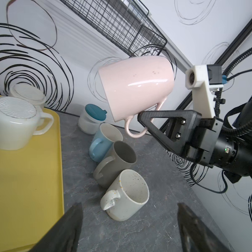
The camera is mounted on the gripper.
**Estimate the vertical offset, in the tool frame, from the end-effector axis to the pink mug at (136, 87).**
Up: 4.9 cm

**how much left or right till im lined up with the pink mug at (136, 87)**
Right: 1.2 cm

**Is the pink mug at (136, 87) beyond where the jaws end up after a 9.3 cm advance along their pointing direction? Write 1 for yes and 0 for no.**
1

